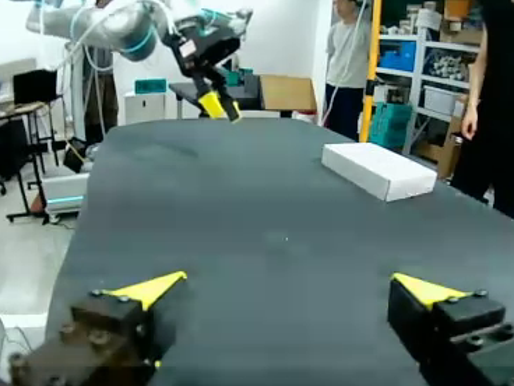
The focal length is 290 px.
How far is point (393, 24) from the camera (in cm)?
346.8
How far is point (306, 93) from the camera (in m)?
1.80
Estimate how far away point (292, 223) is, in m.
0.39
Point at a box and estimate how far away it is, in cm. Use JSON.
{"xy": [377, 171], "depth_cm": 49.8}
